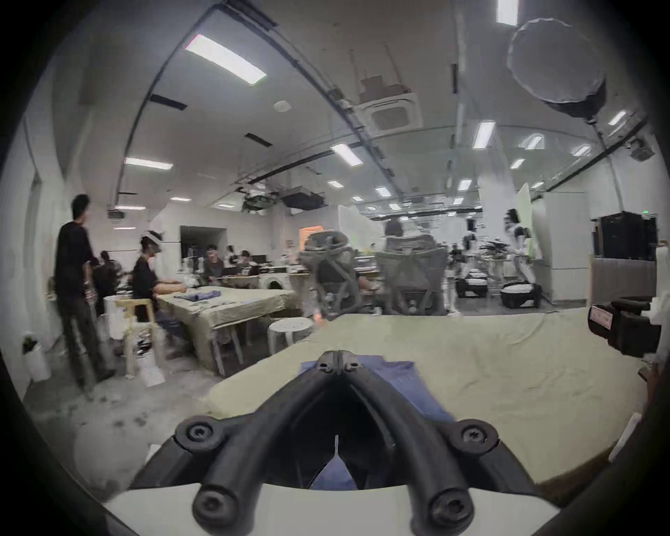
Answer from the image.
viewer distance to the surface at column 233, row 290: 2.50 metres
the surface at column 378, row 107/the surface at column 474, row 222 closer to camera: The surface at column 378, row 107
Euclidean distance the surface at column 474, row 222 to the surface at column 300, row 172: 7.16 metres
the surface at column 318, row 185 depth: 8.66 metres
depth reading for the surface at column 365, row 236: 8.91 metres
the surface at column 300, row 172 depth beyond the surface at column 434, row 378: 7.42 metres
